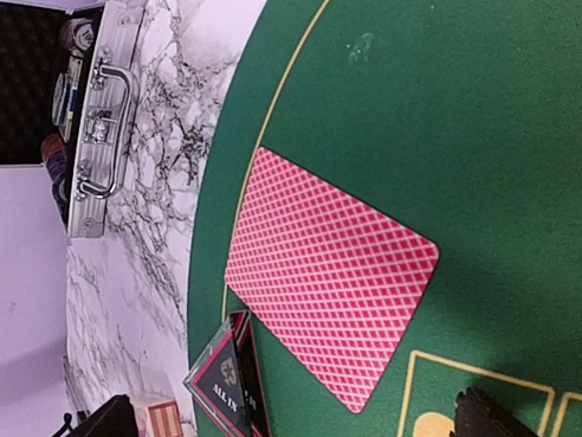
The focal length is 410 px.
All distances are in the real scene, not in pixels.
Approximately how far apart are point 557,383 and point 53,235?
2.005 feet

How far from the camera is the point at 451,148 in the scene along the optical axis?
101mm

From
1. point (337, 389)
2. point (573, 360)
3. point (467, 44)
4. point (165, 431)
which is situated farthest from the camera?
point (165, 431)

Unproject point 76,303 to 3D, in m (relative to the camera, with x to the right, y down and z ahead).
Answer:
(-0.270, 0.107, 0.457)

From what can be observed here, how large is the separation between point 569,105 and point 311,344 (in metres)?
0.111

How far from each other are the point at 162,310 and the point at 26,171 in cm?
39.0

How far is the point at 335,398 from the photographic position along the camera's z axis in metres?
0.131

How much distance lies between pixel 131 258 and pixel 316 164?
0.199 metres

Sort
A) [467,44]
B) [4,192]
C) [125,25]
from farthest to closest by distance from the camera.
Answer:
[4,192] > [125,25] > [467,44]

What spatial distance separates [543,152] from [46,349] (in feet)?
2.301

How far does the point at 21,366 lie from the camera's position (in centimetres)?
53.5

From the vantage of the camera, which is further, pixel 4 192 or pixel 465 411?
pixel 4 192

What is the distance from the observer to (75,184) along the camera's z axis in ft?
1.014

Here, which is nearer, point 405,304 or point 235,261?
point 405,304

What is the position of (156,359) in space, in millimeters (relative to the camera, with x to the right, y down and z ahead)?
(-91, 95, 254)

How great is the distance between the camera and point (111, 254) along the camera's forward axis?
32.6 centimetres

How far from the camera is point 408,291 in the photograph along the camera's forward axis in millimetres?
111

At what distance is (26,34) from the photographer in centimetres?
38.3

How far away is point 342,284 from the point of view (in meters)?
0.130

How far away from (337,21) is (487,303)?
10.3cm

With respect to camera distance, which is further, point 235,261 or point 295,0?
point 235,261

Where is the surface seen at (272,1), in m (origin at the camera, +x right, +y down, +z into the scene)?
(-0.008, -0.093, 0.159)

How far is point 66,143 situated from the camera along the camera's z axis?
0.405m
